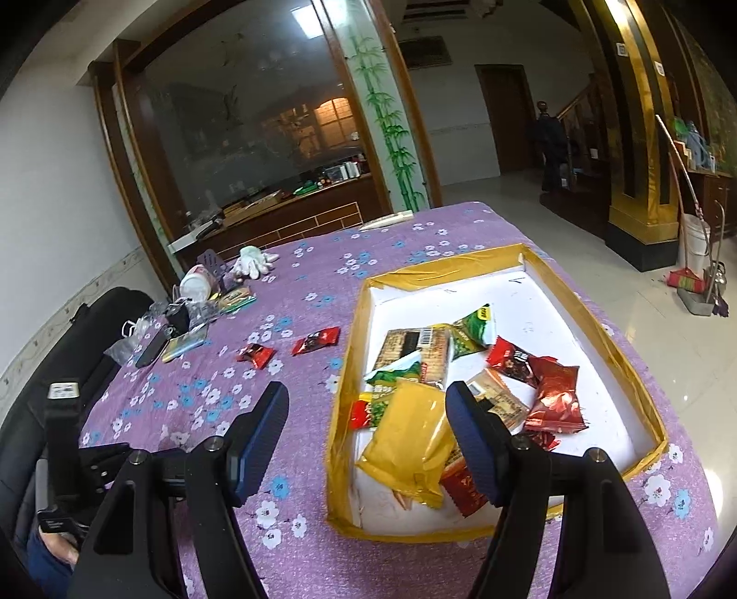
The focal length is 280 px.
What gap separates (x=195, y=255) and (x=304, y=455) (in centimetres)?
151.8

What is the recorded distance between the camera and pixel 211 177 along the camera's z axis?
53.18 inches

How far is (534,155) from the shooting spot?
145.93 inches

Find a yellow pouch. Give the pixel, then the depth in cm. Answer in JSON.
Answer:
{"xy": [406, 443], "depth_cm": 16.5}

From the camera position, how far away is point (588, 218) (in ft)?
6.100

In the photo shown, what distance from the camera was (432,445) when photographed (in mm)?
155

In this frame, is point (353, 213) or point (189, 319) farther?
point (353, 213)

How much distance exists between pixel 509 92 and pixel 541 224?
3.040m

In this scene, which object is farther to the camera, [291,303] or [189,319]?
[189,319]

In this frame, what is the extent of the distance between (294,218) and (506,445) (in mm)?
1354

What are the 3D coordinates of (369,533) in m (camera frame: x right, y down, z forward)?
(0.002, 0.156, 0.154)

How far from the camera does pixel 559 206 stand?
230.3 cm

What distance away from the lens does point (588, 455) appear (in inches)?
2.37

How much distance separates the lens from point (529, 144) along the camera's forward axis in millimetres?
3624

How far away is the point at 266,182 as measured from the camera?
1355mm

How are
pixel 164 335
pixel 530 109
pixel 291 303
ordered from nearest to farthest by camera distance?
pixel 291 303 → pixel 164 335 → pixel 530 109

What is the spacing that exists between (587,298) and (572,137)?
322.7 centimetres

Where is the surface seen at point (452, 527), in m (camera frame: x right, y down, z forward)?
(0.056, 0.142, 0.139)
